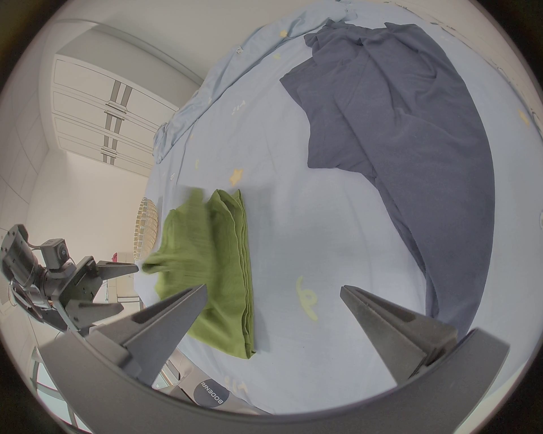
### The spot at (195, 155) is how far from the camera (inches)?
The camera is 17.0 inches from the spot at (195, 155).

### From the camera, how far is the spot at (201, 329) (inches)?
Around 8.0 inches.

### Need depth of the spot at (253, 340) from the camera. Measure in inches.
Somewhere near 6.9 inches.

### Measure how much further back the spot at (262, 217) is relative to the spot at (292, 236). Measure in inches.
Depth difference is 1.3 inches.

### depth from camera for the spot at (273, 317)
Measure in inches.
Somewhere near 6.6 inches.

